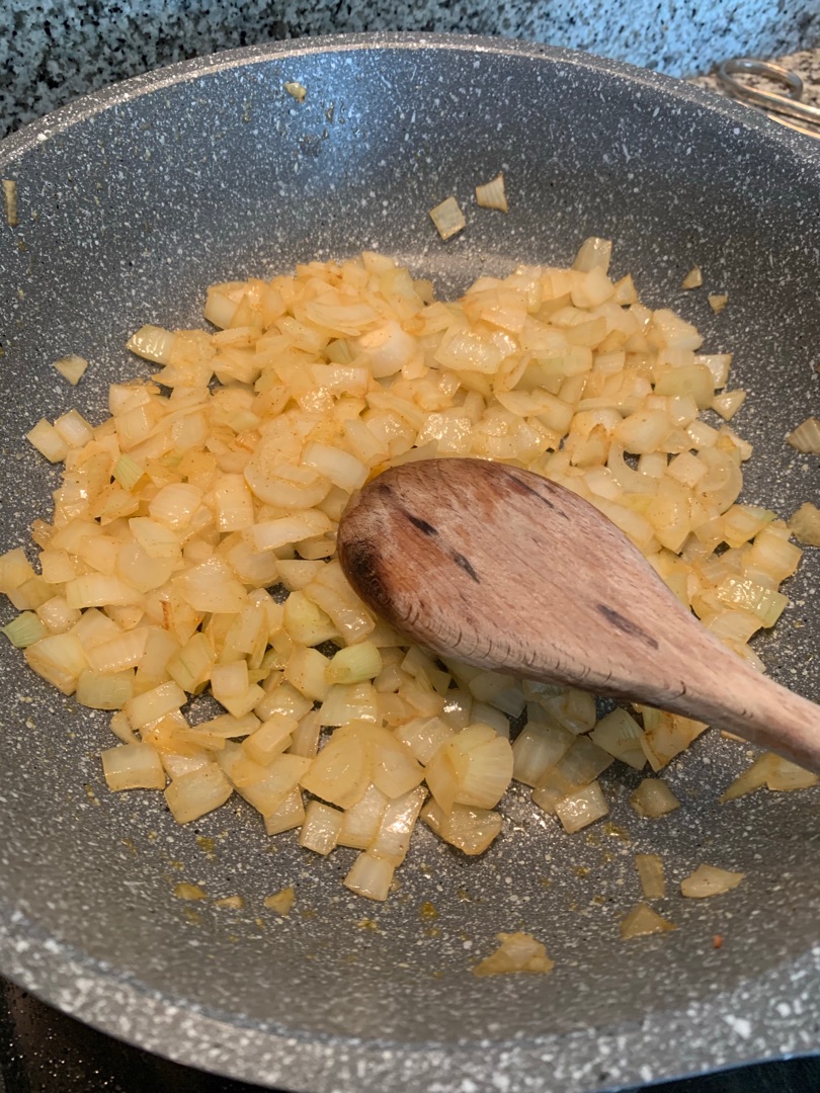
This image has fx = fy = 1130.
Quick one: depth of the translucent onion piece at (515,956)? Answer in a sentence. The range from the camera to the translucent onion piece at (515,956) is 246 millimetres.
distance from camera to the surface at (677,793)? Answer in a sentence. From the lens, the surface at (677,793) is about 289 millimetres away.
Tell me the distance from the viewpoint to the surface at (56,445). Answer in a sentence. The distance from the camera to the surface at (56,445) comes out to 319 millimetres.
Estimate depth: the surface at (269,446). Answer in a sentence. The camera sees the surface at (269,446) at a depth of 304 millimetres.
